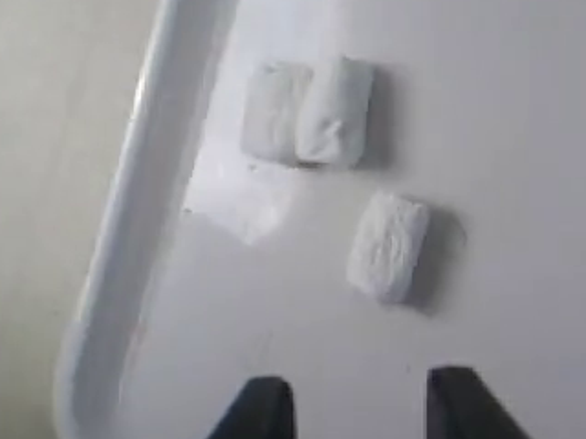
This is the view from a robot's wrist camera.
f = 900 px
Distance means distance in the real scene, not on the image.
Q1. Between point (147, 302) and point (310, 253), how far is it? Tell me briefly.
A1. The straight-line distance between point (310, 253) and point (147, 302) is 5.4 cm.

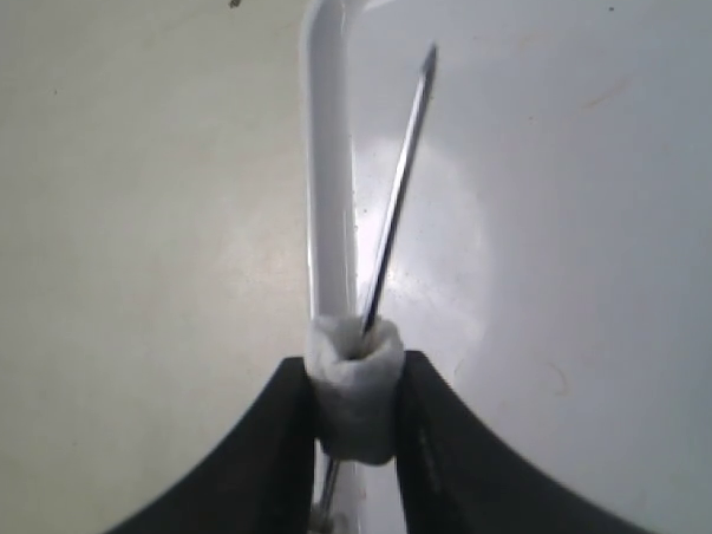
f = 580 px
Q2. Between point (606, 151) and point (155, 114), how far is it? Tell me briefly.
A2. The straight-line distance between point (155, 114) and point (606, 151) is 24.8 cm.

